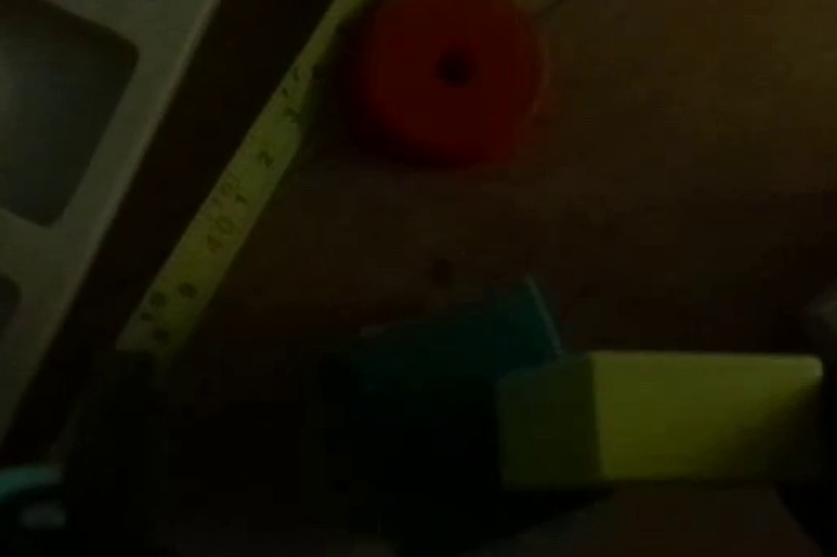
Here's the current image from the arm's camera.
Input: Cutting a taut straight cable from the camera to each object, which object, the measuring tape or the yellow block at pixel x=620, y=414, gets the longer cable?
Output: The measuring tape.
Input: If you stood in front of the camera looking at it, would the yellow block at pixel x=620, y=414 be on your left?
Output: Yes.
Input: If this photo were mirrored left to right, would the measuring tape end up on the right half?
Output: Yes.
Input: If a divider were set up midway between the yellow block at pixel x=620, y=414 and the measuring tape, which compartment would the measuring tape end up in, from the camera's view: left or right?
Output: Left.
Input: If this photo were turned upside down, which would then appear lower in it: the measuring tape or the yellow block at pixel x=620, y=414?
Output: The measuring tape.
